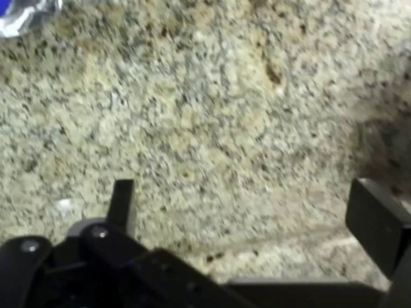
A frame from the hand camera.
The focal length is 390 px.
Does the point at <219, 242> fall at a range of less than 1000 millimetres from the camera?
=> Yes
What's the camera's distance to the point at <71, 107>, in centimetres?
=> ~42 centimetres
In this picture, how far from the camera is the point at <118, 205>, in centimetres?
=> ~13 centimetres
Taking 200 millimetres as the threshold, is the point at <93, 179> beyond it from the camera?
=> Yes
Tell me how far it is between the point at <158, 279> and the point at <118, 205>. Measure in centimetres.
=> ~5 centimetres
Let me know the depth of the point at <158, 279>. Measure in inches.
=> ~3 inches
